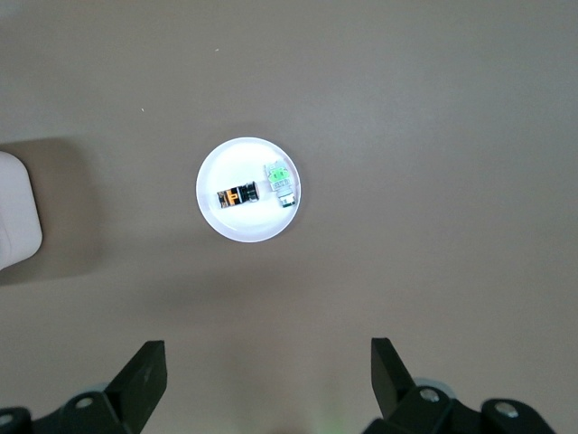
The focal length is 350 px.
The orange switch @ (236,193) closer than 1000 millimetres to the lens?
Yes.
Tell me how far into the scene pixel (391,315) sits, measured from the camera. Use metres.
0.657 metres.
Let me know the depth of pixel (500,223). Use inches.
24.8 inches.
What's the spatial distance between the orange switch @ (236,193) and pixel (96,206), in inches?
10.5 inches.
